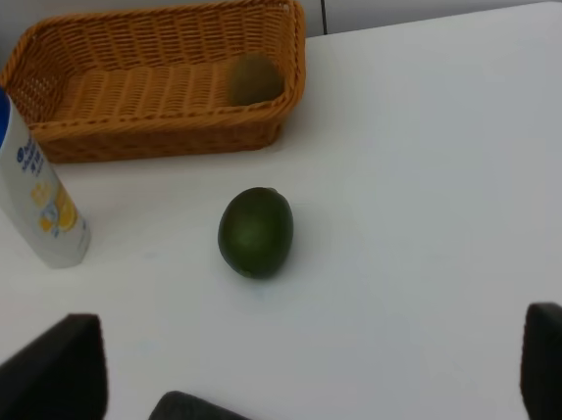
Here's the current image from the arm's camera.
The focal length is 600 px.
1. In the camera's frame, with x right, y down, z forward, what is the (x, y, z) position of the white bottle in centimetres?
[-18.4, -0.4, 40.4]
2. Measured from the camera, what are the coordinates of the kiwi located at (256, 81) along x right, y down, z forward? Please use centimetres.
[-3.5, -9.3, 52.9]
